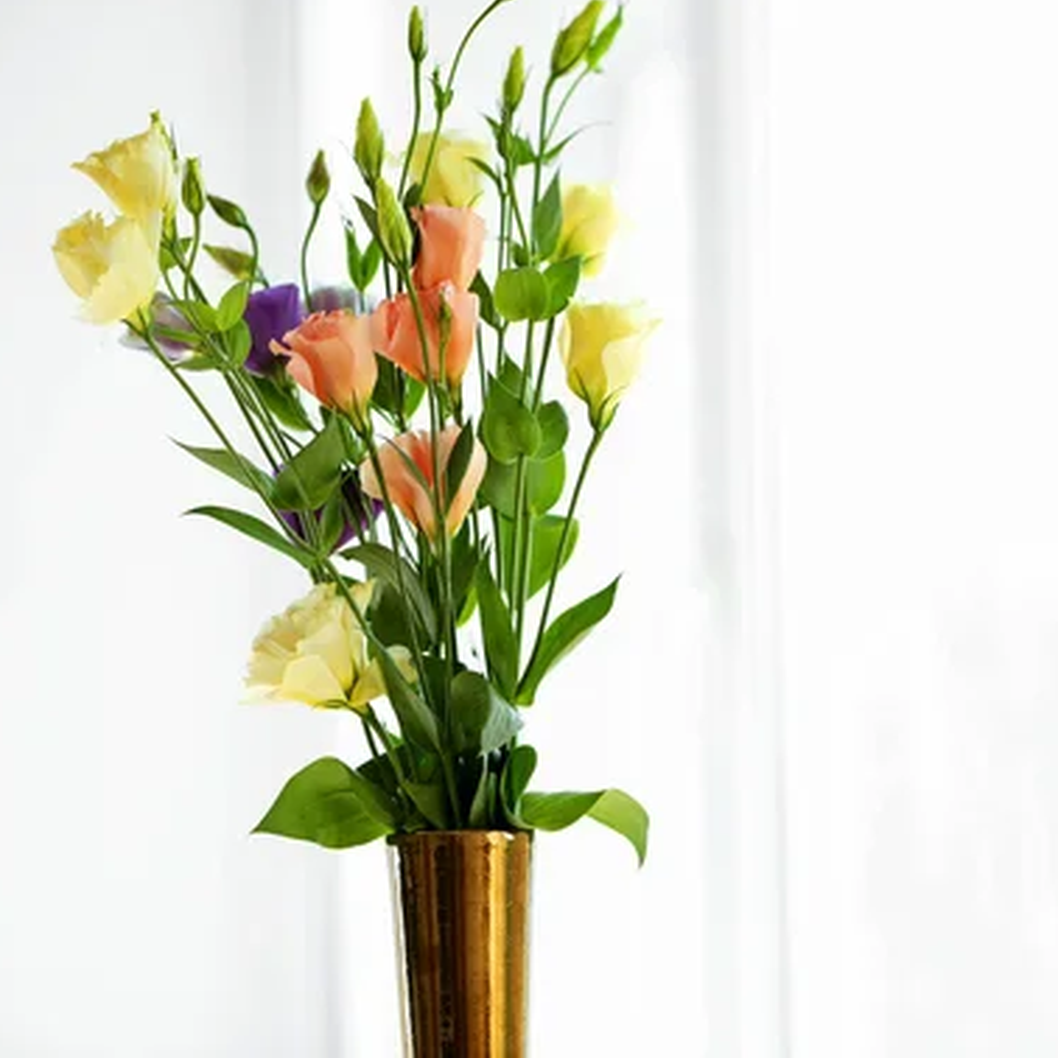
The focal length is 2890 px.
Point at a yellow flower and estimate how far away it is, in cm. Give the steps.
Pixel: (320, 653)
Edge pixels: (250, 661), (401, 647)
Apparent size = √((401 - 250)² + (661 - 647)²) = 152 px
True size ≈ 6.8 cm
Depth = focal length · true size / apparent size = 2890 · 6.8 / 152 = 129.3 cm
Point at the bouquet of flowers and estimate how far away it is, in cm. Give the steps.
Pixel: (398, 426)
Edge pixels: (415, 15), (449, 829)
Apparent size = √((449 - 415)² + (829 - 15)²) = 815 px
True size ≈ 37.6 cm
Depth = focal length · true size / apparent size = 2890 · 37.6 / 815 = 133.3 cm
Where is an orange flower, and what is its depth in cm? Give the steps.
Pixel: (424, 477)
Edge pixels: (362, 468), (480, 485)
Apparent size = √((480 - 362)² + (485 - 468)²) = 119 px
True size ≈ 5.3 cm
Depth = focal length · true size / apparent size = 2890 · 5.3 / 119 = 128.7 cm
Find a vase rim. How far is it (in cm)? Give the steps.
Pixel: (460, 835)
Edge pixels: (387, 838), (533, 832)
Apparent size = √((533 - 387)² + (838 - 832)²) = 146 px
True size ≈ 6.5 cm
Depth = focal length · true size / apparent size = 2890 · 6.5 / 146 = 128.7 cm
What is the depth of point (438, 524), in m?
1.30
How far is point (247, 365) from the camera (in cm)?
135.4
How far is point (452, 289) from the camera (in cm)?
130.6
